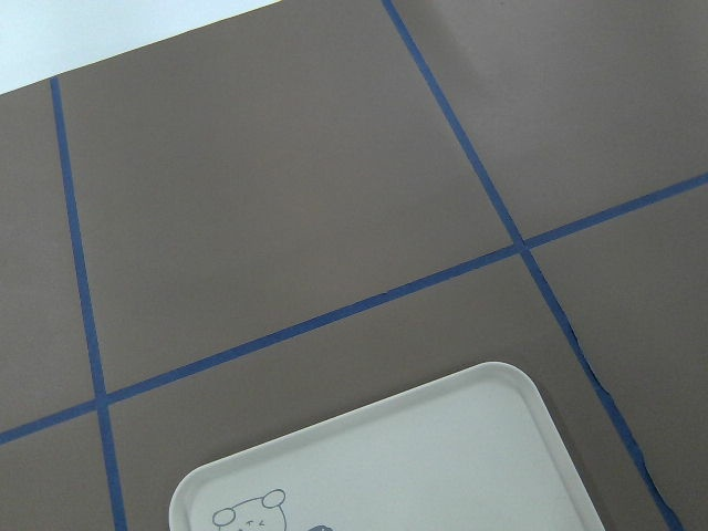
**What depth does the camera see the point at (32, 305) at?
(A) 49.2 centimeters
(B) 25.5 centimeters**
A

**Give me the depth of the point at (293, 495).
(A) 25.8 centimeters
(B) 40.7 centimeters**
B

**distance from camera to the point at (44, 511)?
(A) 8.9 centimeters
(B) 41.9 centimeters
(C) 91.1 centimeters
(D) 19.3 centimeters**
B

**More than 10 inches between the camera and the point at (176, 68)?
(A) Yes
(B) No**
A

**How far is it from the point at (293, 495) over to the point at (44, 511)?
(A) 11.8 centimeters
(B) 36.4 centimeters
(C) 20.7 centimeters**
C

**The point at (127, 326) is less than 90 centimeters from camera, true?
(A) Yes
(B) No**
A

